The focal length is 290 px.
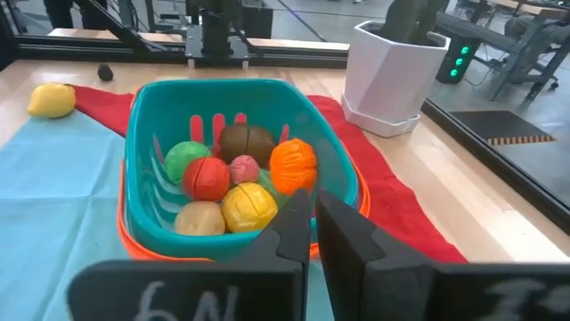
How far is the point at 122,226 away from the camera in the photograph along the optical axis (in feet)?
0.53

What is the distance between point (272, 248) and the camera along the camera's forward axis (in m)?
0.06

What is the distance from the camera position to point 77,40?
54.9 centimetres

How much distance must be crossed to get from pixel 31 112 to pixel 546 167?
300.5 centimetres

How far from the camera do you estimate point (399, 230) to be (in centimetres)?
30.5

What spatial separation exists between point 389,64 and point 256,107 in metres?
0.19

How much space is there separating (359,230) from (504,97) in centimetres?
412.2

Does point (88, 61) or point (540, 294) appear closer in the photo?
point (540, 294)

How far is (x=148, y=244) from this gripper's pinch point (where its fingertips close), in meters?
0.10

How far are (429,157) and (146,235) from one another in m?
0.40

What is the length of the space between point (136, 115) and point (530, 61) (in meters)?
4.16

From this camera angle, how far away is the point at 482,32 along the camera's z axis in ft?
10.32

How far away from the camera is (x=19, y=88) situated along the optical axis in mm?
433

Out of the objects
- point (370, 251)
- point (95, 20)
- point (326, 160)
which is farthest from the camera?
point (95, 20)

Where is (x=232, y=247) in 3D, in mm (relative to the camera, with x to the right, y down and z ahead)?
(-30, 51, 166)

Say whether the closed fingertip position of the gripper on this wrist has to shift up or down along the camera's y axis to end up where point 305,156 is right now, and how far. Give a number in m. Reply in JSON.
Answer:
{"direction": "up", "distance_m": 0.021}

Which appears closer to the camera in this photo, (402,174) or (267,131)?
(267,131)

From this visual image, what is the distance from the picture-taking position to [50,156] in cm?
32.3

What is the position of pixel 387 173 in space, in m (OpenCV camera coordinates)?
(0.134, 0.019, 0.377)

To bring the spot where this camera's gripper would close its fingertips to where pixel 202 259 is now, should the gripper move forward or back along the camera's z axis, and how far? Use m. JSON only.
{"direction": "forward", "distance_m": 0.051}

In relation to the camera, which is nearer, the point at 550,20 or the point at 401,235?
the point at 401,235

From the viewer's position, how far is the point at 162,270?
3.4 cm

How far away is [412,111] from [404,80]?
0.222ft

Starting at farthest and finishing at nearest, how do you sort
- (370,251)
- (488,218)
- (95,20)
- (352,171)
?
(95,20), (488,218), (352,171), (370,251)

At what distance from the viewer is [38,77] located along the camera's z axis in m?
0.47

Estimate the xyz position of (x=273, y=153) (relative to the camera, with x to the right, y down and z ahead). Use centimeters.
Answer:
(-1.0, -0.5, 27.3)

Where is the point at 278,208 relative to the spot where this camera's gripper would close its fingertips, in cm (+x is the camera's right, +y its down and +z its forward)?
(-1.7, 3.0, 17.8)
